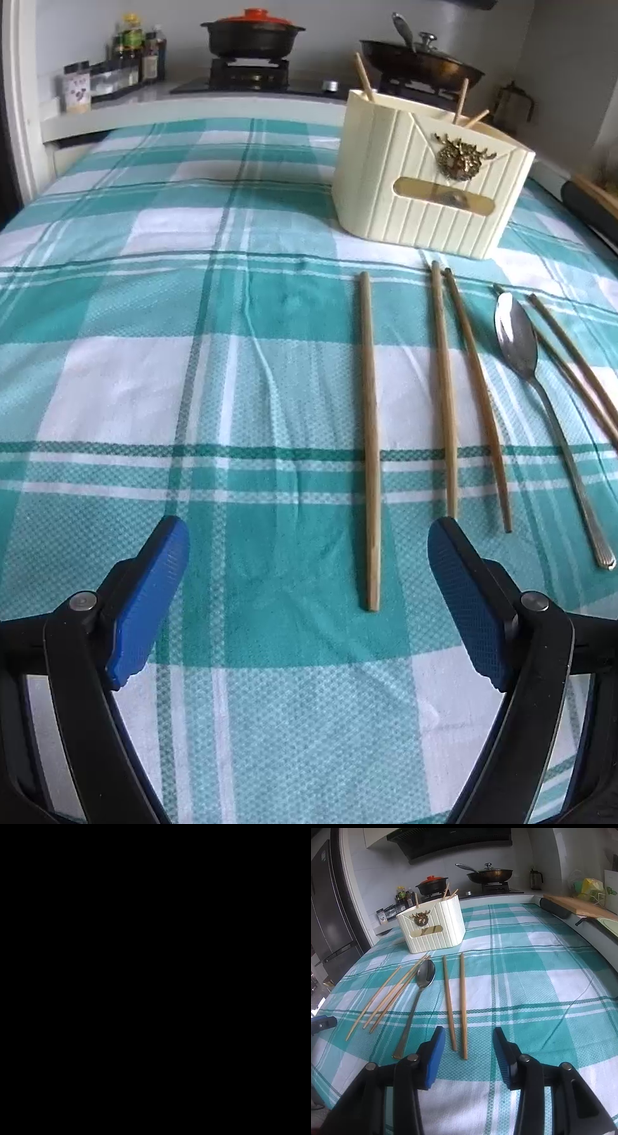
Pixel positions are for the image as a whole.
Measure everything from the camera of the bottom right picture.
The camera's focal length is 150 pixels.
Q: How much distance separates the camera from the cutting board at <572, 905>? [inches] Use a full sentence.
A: Measured from the camera, the cutting board at <572, 905> is 12.7 in away.
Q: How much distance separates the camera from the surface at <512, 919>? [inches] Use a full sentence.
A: Measured from the camera, the surface at <512, 919> is 18.8 in away.
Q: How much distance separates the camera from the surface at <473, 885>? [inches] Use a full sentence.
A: Measured from the camera, the surface at <473, 885> is 43.1 in away.
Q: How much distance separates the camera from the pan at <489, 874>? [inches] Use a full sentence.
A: Measured from the camera, the pan at <489, 874> is 28.3 in away.
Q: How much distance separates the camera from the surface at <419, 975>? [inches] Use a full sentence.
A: Measured from the camera, the surface at <419, 975> is 11.0 in away.
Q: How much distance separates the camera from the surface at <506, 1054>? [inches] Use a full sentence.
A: Measured from the camera, the surface at <506, 1054> is 3.0 in away.
